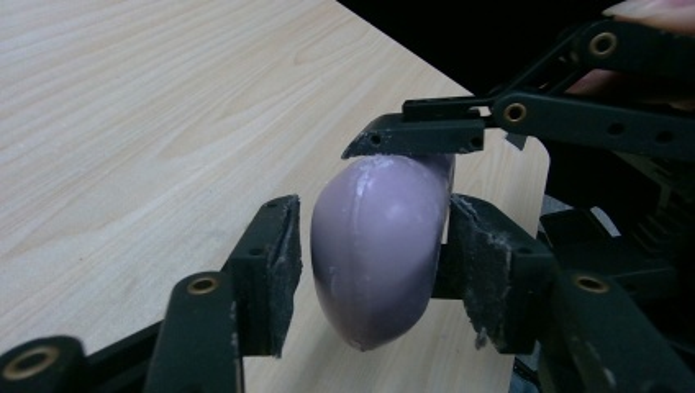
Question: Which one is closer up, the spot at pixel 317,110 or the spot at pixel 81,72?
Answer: The spot at pixel 81,72.

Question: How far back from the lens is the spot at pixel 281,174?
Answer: Approx. 9.7 inches.

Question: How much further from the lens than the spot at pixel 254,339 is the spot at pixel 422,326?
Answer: Approx. 5.9 inches.

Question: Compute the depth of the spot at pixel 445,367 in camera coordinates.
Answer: Approx. 8.4 inches.

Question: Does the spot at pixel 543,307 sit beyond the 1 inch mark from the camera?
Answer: Yes.

